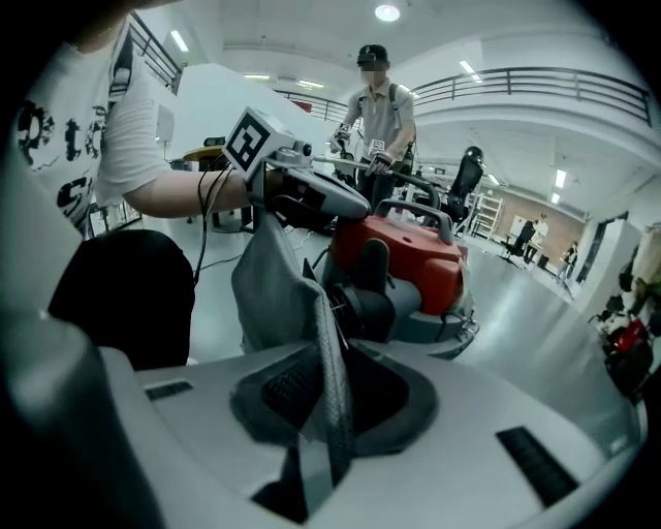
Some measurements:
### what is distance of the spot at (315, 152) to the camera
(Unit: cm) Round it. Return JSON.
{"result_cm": 377}

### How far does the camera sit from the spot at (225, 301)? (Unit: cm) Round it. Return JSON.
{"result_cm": 62}

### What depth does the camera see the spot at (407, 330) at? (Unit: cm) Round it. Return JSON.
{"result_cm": 17}

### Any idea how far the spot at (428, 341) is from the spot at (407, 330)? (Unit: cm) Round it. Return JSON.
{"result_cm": 4}

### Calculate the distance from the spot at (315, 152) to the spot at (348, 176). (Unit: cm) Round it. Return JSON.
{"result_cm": 203}

